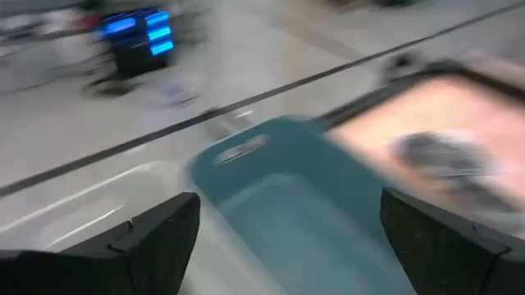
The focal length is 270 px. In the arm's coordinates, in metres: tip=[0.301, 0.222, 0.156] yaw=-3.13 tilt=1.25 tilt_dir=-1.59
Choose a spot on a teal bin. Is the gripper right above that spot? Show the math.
Teal bin: pixel (286, 188)
Going straight down, the gripper lands: below the picture
Error right in the picture: about 0.028 m
Error up in the picture: about 0.134 m
Picture right, in the arm's axes = (cos(yaw), sin(yaw)) = (cos(-3.13), sin(-3.13)) = (-1.000, -0.012)
Picture up, in the arm's axes = (-sin(yaw), cos(yaw)) = (0.012, -1.000)
Move = error right * picture right + error up * picture up = 0.028 * (-1.000, -0.012) + 0.134 * (0.012, -1.000) = (-0.026, -0.134) m
Goal = tip + move = (0.301, 0.222) + (-0.026, -0.134) = (0.275, 0.088) m
Length of the move = sqrt((-0.026)^2 + (-0.134)^2) = 0.136 m
Lined up (within 0.02 m)? 0.136 >= 0.02, so no
